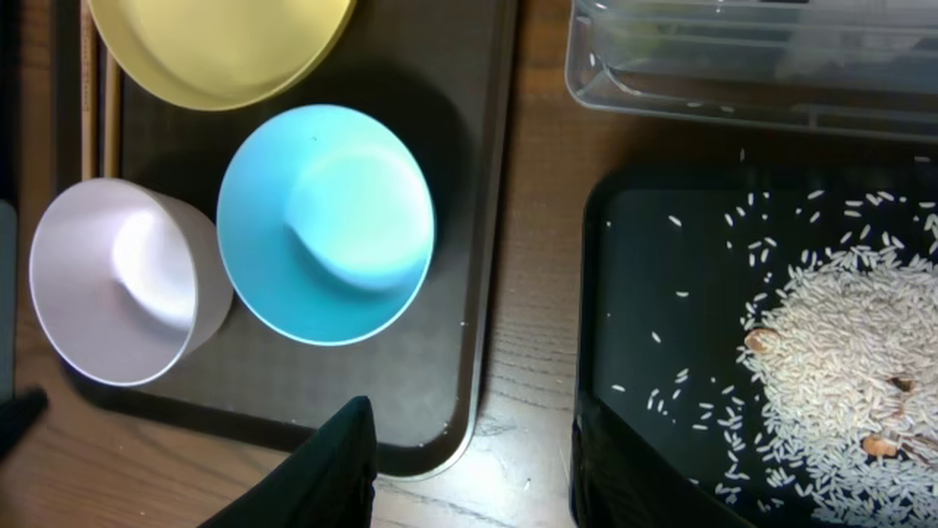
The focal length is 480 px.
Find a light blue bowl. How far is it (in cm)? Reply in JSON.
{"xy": [327, 233], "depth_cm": 28.5}
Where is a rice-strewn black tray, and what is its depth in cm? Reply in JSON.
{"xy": [652, 258], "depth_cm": 24.7}
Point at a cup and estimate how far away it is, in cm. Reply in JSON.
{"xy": [128, 279], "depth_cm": 32.1}
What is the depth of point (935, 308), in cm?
21.8
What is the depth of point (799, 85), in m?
0.22
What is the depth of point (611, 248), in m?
0.25
